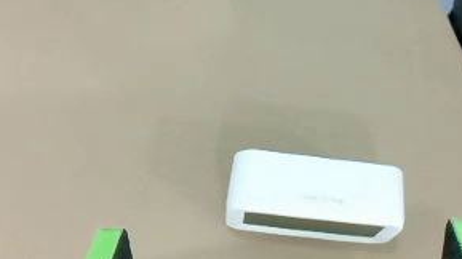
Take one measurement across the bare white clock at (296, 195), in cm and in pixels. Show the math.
Physical span ≈ 13.3 cm
Endpoints: (229, 188), (404, 208)
Span in pixels = √((404 - 229)² + (208 - 188)²) = 176 px
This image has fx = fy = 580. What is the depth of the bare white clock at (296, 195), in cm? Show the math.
Depth = focal length × physical span / span in pixels = 580 × 13.3 / 176 = 43.8 cm
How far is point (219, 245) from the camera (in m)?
0.469
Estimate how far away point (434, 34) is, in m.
0.593
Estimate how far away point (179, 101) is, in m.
0.528
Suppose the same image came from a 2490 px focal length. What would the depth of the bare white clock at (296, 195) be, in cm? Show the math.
Depth = focal length × physical span / span in pixels = 2490 × 13.3 / 176 = 188.2 cm
